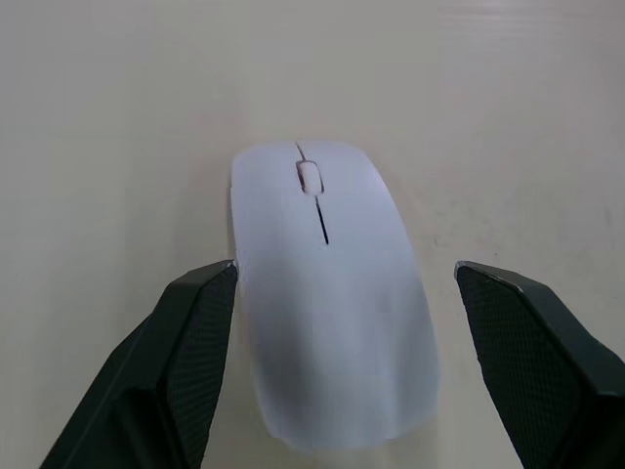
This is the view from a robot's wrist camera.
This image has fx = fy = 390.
Please tell me the depth of the spot at pixel column 374, row 281 as seen from the camera. Roughly is fine.
about 4 in

Kindly provide the distance between the spot at pixel column 413, row 285 and the white mouse at pixel column 328, row 294. Roughly is fine.
about 1 in

depth of the white mouse at pixel column 328, row 294
Roughly is fine.
about 4 in

How far does the spot at pixel column 281, row 407 lie from the point of view of this shot? Roughly is fine.
about 4 in

Range to the spot at pixel column 337, row 268? Roughly is fine.
about 4 in

